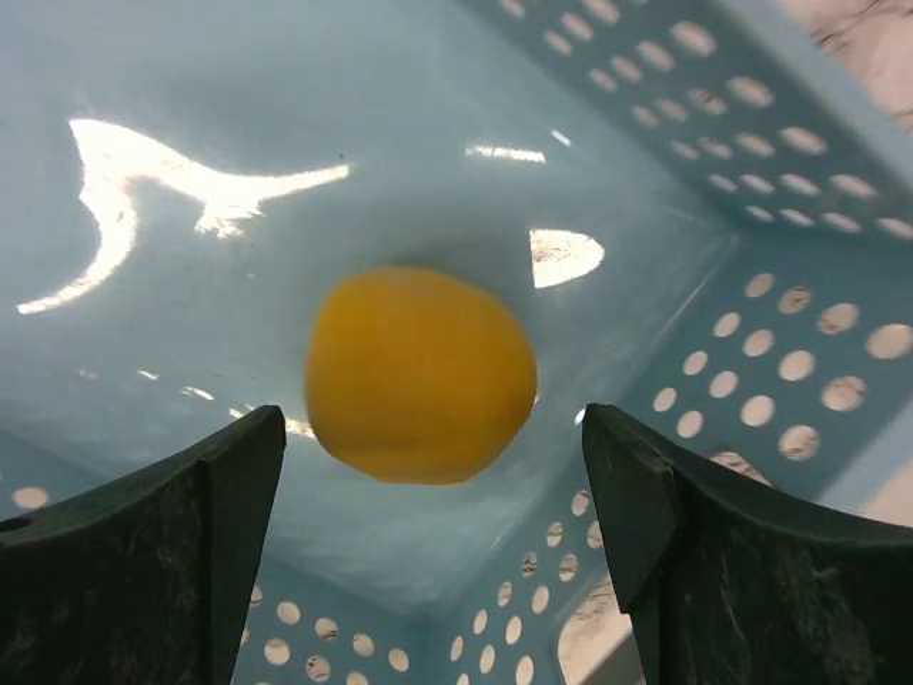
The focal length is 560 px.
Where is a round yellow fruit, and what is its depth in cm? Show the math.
Location: (421, 374)
Edge pixels: (305, 370), (536, 381)
Apparent span = sqrt((536 - 305)**2 + (381 - 370)**2) = 231 px
Physical span ~ 6.5 cm
Depth = focal length * physical span / apparent span = 560 * 6.5 / 231 = 15.8 cm
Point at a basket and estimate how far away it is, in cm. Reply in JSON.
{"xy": [799, 186], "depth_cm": 12.8}
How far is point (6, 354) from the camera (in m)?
0.17
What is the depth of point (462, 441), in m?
0.15
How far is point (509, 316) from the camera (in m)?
0.17
